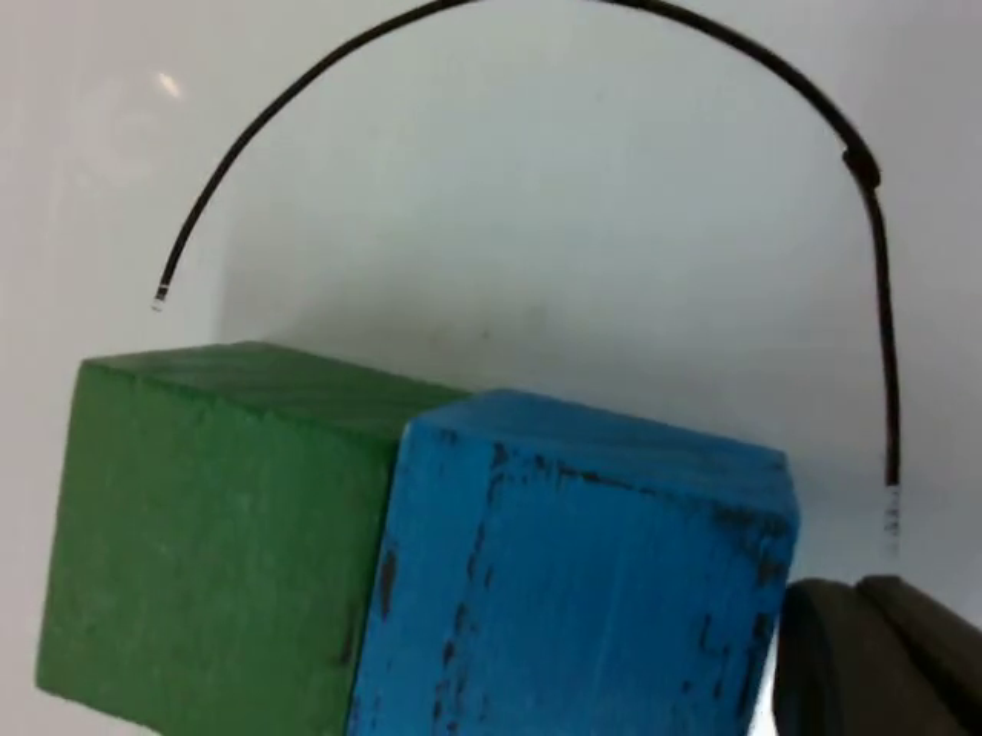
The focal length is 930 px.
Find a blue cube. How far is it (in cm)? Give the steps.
Location: (580, 578)
Edges: (379, 553), (773, 625)
Size in the image = √((773 - 379)² + (625 - 553)²) = 401 px
Real size ≈ 5.0 cm
Distance = focal length × real size / size in the image = 930 × 5.0 / 401 = 11.6 cm
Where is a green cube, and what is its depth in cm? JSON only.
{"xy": [230, 466], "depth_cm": 12.9}
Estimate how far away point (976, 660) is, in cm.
9.5
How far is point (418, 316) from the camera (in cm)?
17.4
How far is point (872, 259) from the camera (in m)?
0.153
